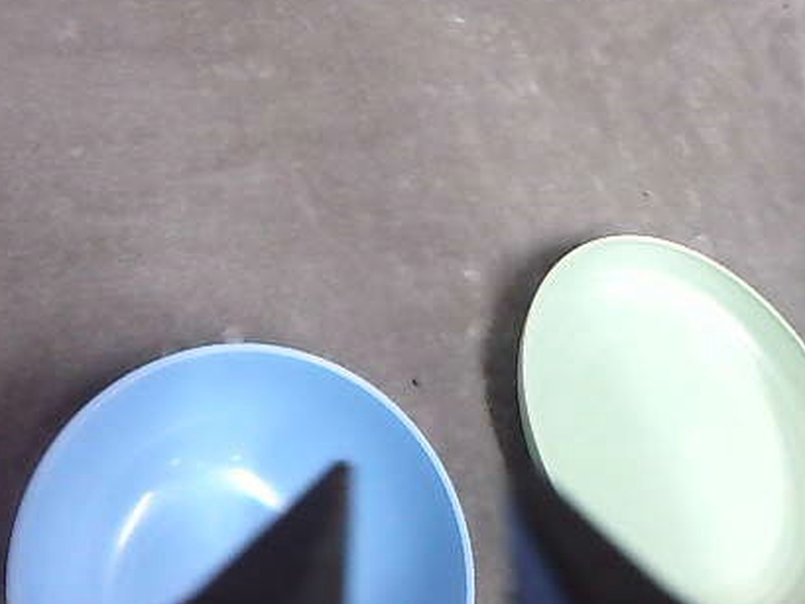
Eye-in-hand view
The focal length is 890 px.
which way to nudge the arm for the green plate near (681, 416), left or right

right

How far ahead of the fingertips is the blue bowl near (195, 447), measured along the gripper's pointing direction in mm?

160 mm

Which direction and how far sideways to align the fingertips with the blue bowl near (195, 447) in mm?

82 mm left

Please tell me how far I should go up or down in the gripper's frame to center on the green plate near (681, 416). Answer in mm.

146 mm down

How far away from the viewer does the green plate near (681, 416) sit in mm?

432 mm

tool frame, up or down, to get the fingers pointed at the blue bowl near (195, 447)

down

